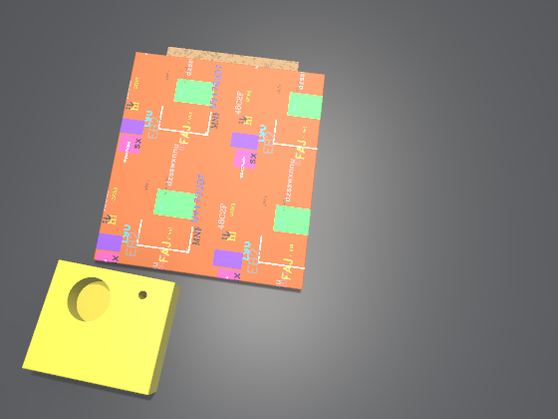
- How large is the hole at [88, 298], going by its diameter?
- 3cm.
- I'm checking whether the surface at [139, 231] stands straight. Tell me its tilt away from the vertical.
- 80°.
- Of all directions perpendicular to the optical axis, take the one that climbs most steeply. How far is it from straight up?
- 72°.
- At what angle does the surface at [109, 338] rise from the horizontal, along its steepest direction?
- 0°.
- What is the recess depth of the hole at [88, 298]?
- 2cm.
